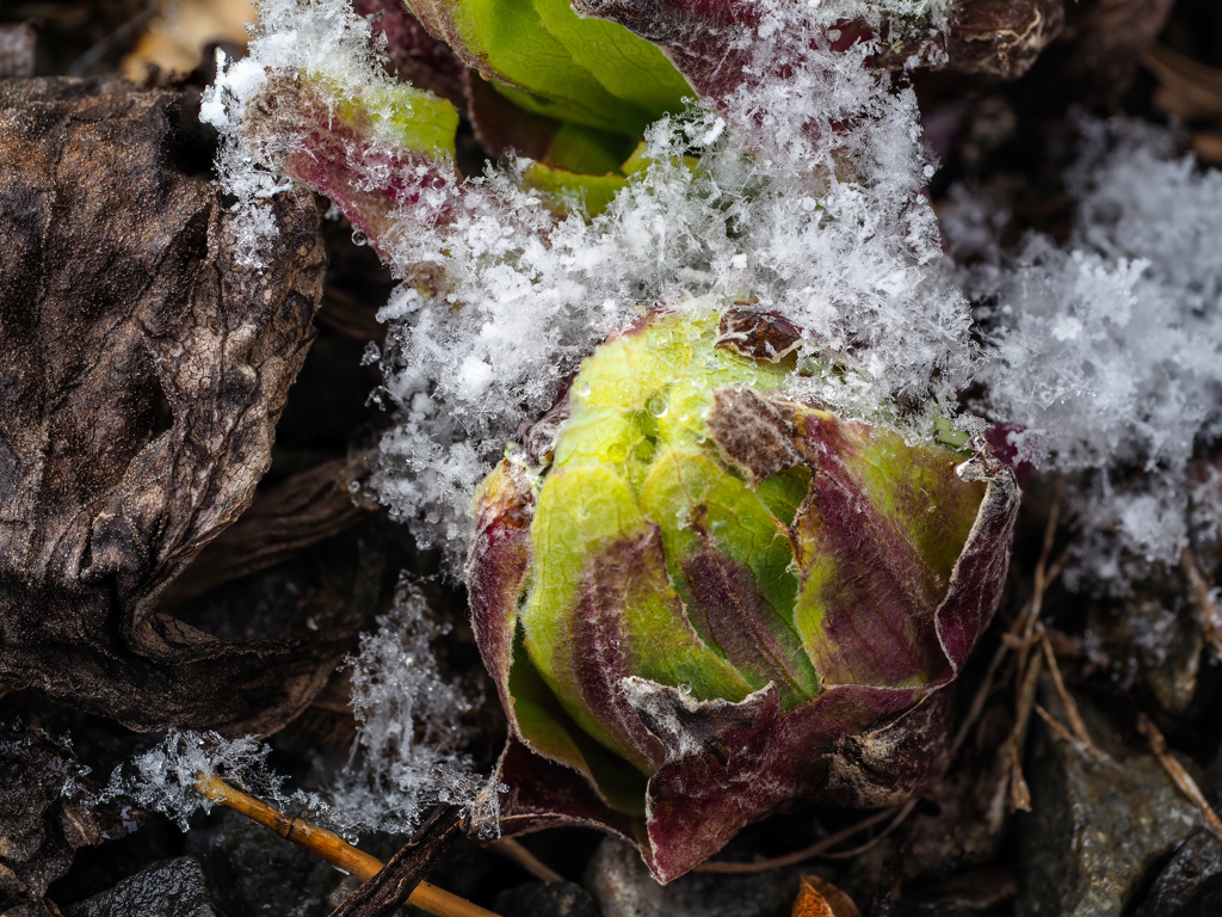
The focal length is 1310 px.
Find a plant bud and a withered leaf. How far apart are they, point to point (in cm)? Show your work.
Plant bud: pixel (726, 592), depth ≈ 6.0 cm
Withered leaf: pixel (272, 529), depth ≈ 7.7 cm
Gap in the image plane ≈ 2.5 cm
Depth gap = 7.7 − 6.0 = 1.7 cm
Distance = √(gap in the image plane² + depth gap²) = √(2.5² + 1.7²) = 3.0 cm
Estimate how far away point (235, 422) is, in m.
0.067
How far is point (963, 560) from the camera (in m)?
0.062
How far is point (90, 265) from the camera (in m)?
0.068
